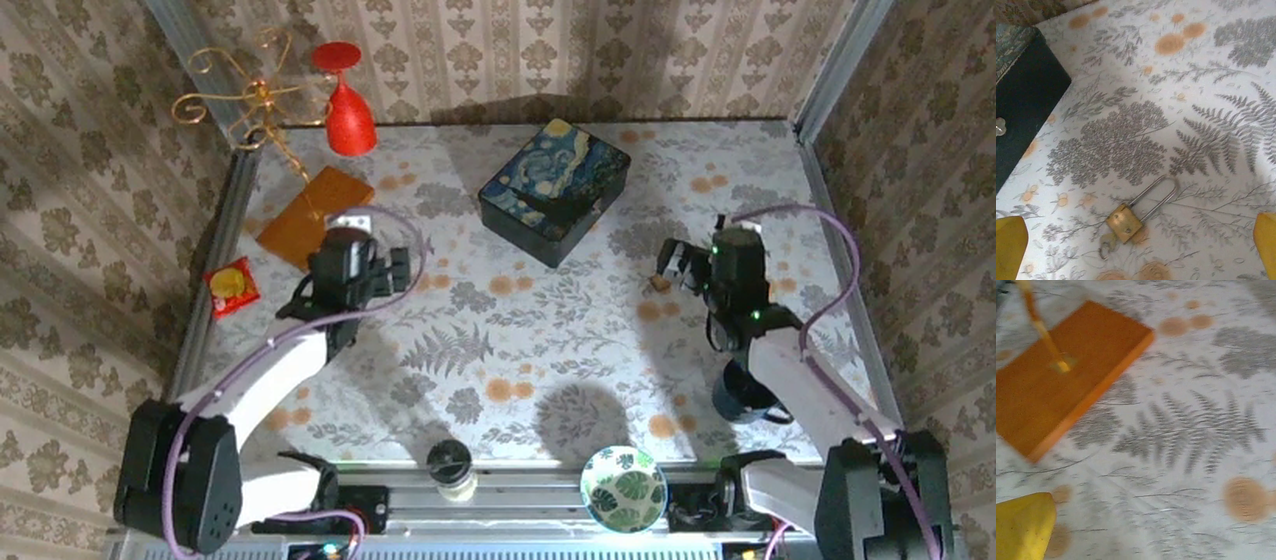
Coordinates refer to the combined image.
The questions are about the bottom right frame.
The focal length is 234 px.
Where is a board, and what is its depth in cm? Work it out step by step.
Position in the image: (1050, 377)
Edges: (998, 434), (1116, 312)
Span in pixels = √((1116 - 998)² + (434 - 312)²) = 170 px
Actual span ≈ 20.8 cm
Depth = focal length × actual span / span in pixels = 234 × 20.8 / 170 = 28.6 cm
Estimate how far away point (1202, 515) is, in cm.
21.0
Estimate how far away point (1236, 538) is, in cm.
20.0
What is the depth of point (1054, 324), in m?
0.344
